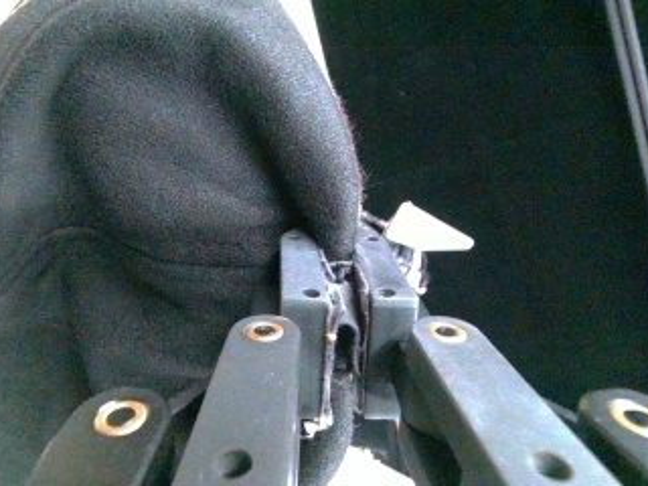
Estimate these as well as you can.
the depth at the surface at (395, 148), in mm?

Maybe 1395 millimetres.

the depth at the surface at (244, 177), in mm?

Maybe 116 millimetres.

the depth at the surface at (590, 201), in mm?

Maybe 1110 millimetres.

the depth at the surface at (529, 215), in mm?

Maybe 1192 millimetres.

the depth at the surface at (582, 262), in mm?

Maybe 1133 millimetres.

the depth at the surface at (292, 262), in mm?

Maybe 95 millimetres.

